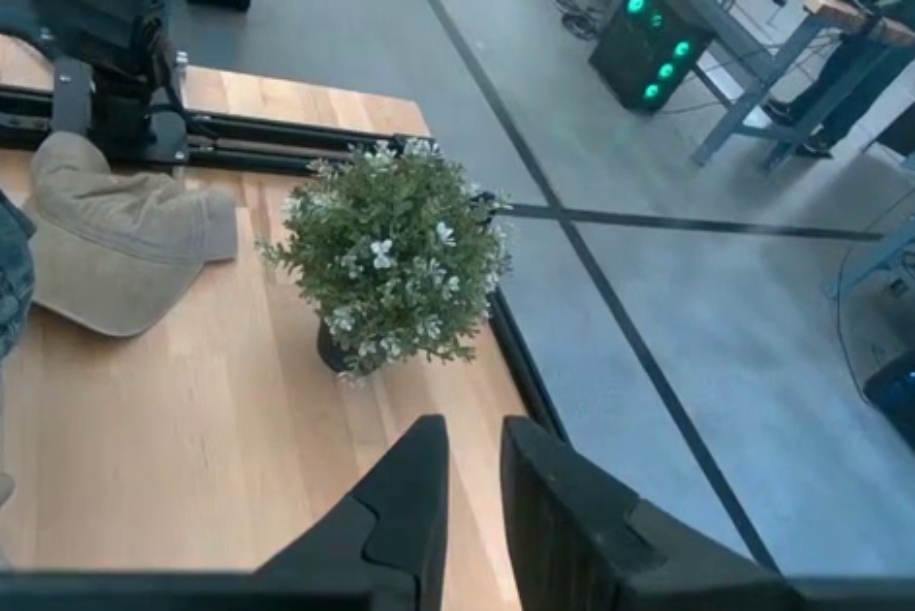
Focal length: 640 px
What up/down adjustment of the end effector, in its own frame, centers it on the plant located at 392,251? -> down: 1.4 in
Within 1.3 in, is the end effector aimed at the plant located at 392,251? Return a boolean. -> false
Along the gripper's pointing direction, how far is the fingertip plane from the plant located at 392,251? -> roughly 13.8 in
